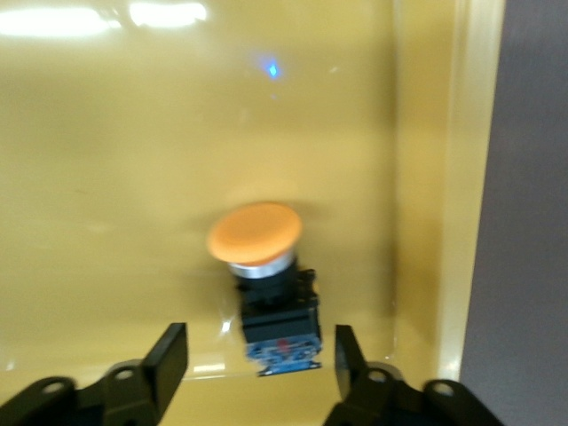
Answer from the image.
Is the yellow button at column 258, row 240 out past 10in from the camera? no
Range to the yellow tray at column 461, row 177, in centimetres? 12.6cm
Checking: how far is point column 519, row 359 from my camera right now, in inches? 7.9in
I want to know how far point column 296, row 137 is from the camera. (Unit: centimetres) 14.5cm
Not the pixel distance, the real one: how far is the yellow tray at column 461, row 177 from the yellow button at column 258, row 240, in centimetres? 8.1cm
